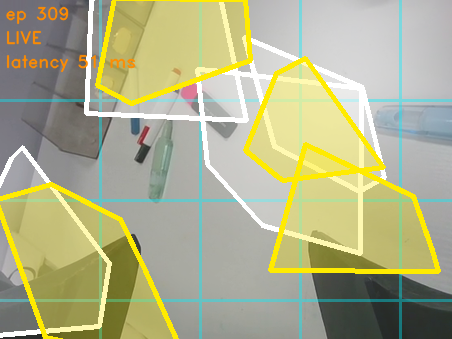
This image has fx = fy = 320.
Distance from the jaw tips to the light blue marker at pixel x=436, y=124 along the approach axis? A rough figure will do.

12 cm.

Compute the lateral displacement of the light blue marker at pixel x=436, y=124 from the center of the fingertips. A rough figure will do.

Right 16 cm.

